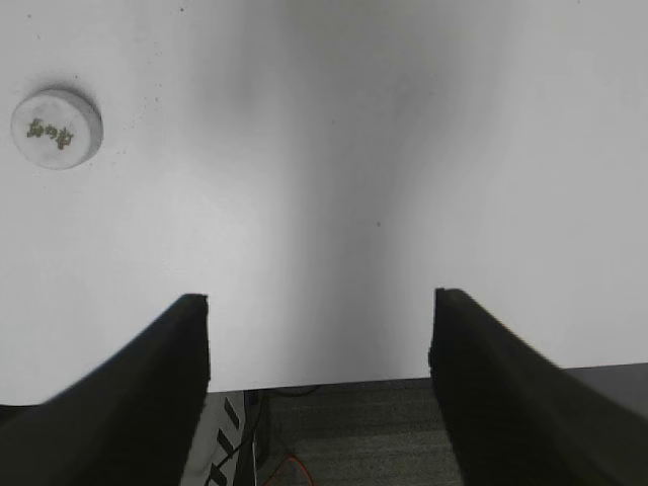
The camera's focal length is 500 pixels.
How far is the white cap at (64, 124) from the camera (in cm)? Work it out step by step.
Real size ≈ 3.0 cm
Edge pixels: (18, 148), (94, 110)
Size in the image = √((94 - 18)² + (148 - 110)²) = 85 px
Depth = focal length × real size / size in the image = 500 × 3.0 / 85 = 17.6 cm
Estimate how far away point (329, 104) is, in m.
0.20
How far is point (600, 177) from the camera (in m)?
0.22
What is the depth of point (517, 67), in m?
0.20
